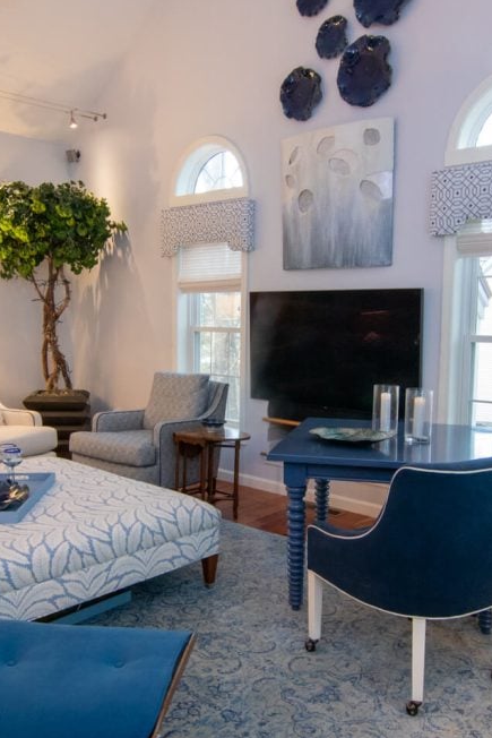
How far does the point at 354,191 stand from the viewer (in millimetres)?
4291

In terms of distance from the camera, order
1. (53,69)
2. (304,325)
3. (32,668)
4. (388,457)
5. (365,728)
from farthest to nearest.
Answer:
(53,69)
(304,325)
(388,457)
(365,728)
(32,668)

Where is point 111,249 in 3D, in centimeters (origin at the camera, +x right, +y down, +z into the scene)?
(-128, -113, 618)

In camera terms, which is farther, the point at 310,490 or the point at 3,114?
the point at 3,114

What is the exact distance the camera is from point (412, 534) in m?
2.07

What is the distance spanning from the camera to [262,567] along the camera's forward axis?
339 cm

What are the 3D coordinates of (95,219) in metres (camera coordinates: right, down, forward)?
(-1.30, -1.29, 5.64)

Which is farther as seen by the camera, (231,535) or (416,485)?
(231,535)

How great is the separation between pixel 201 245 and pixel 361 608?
3378mm

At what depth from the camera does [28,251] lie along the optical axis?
542 cm

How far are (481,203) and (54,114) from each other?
4.21m

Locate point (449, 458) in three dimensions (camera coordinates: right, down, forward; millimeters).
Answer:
(828, 368, 2598)

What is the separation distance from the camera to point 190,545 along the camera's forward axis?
9.75 ft

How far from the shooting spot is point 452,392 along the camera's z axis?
401 centimetres

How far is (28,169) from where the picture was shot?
20.4 ft

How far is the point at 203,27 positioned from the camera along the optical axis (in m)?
5.20

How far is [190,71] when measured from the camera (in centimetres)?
532

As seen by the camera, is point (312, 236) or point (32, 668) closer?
point (32, 668)

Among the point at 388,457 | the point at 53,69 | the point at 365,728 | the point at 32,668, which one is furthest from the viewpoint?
the point at 53,69

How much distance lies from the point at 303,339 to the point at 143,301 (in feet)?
6.28

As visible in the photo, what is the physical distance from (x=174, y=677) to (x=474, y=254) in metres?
3.07

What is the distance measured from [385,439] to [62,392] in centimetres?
370

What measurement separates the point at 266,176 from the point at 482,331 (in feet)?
6.47
